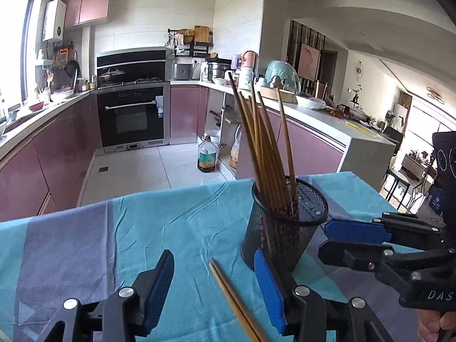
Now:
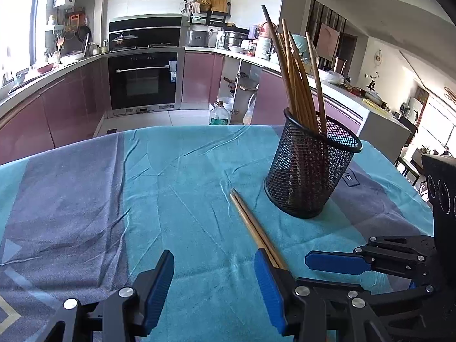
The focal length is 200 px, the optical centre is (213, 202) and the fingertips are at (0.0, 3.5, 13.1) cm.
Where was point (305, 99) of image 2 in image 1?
[274, 167]
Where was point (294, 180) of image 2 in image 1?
[265, 246]
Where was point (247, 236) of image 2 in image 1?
[224, 301]
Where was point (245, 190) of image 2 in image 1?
[222, 257]
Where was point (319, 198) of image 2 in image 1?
[290, 259]
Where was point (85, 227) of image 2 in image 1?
[89, 297]
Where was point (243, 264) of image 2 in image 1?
[221, 326]
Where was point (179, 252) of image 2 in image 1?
[167, 317]
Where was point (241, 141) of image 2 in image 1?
[220, 201]
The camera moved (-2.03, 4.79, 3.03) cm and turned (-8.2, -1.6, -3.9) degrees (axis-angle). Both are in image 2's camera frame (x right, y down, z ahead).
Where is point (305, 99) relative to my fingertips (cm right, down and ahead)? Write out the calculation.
In image 1: (274, 167)
Lens distortion: too large to triangulate
Depth by eye ≈ 17.8 cm
Right of the camera ≈ 9.9 cm
Down from the camera ≈ -11.2 cm
From the fingertips = (right, down, depth) − fingertips = (9.9, -11.2, 17.8) − (0.0, 3.5, 13.1) = (9.9, -14.7, 4.7) cm
Between the fingers? no
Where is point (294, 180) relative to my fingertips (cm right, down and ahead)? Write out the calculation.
In image 1: (265, 246)
Lens distortion: too large to triangulate
Depth by eye ≈ 18.5 cm
Right of the camera ≈ 8.0 cm
Down from the camera ≈ -2.2 cm
From the fingertips = (right, down, depth) − fingertips = (8.0, -2.2, 18.5) − (0.0, 3.5, 13.1) = (8.0, -5.7, 5.4) cm
Between the fingers? no
